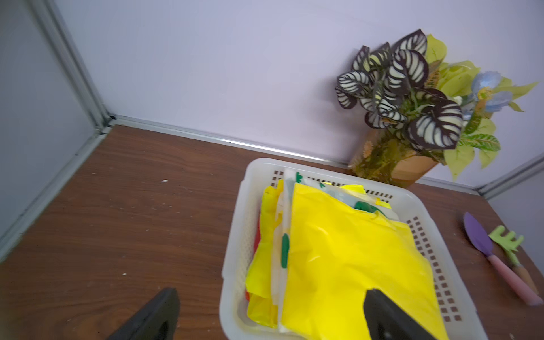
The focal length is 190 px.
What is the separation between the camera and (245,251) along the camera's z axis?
0.918ft

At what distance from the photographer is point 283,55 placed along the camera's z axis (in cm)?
37.8

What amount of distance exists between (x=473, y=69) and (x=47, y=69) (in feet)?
2.534

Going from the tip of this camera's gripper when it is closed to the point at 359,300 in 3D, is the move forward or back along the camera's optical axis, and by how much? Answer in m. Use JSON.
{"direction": "forward", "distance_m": 0.123}

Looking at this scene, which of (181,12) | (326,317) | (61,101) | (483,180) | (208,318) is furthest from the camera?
(483,180)

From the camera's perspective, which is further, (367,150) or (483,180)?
(483,180)

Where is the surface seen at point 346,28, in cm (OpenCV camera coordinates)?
(13.3, -25.6, 33.9)

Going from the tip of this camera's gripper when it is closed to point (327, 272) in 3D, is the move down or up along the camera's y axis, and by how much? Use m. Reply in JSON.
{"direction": "down", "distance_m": 0.052}

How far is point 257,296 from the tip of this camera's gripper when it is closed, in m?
0.212

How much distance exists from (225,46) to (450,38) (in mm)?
414

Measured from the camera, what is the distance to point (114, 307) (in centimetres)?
26.7

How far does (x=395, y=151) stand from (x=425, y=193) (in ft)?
0.885

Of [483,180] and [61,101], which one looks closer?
[61,101]

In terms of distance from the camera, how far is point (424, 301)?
257mm

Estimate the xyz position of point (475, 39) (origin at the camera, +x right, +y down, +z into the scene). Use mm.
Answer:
(368, -242, 345)

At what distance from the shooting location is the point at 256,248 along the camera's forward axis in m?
0.343

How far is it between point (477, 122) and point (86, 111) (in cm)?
76.3

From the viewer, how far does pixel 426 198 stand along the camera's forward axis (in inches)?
21.64

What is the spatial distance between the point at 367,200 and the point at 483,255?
1.312 feet

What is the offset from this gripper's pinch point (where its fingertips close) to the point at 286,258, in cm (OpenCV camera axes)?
(1.9, 4.3, 15.3)

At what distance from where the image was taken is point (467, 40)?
345 millimetres

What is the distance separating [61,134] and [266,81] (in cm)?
43.2

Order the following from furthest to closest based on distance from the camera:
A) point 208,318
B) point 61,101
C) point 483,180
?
point 483,180 > point 61,101 > point 208,318

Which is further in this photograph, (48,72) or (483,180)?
(483,180)

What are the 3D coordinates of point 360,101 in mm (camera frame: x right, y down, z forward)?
(170, -145, 366)

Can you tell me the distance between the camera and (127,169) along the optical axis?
15.75 inches

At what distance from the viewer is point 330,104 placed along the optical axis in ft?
1.472
